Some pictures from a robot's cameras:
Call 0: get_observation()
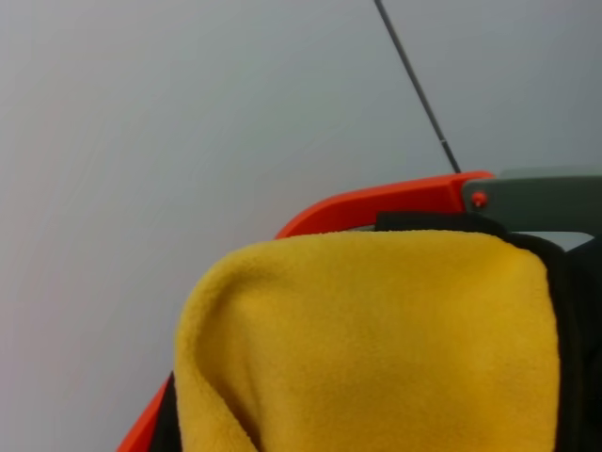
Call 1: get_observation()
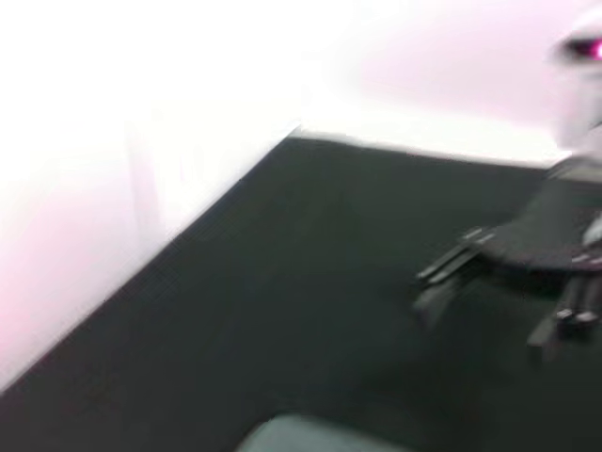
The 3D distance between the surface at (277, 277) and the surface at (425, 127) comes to 381 mm.
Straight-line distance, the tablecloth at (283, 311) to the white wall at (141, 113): 233 mm.
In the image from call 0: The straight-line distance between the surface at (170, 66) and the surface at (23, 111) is 77 mm.
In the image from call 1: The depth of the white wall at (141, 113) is 552 mm.
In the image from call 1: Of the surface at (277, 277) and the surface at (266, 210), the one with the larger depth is the surface at (266, 210).
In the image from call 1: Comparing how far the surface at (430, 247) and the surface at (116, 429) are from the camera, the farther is the surface at (430, 247).
